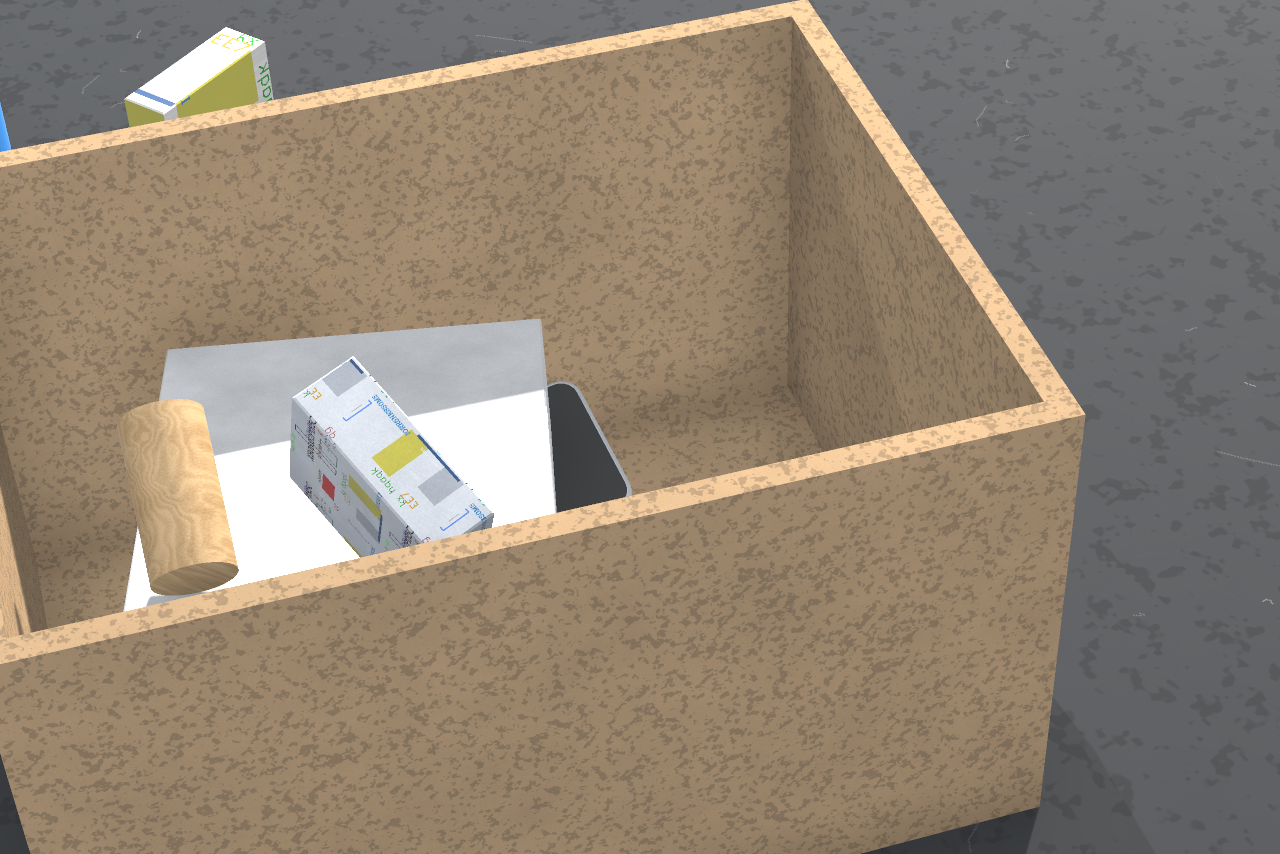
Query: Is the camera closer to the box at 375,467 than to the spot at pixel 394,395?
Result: Yes.
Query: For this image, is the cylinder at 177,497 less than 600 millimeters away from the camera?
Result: No.
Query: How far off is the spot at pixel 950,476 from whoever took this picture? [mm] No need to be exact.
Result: The spot at pixel 950,476 sits about 908 millimeters away.
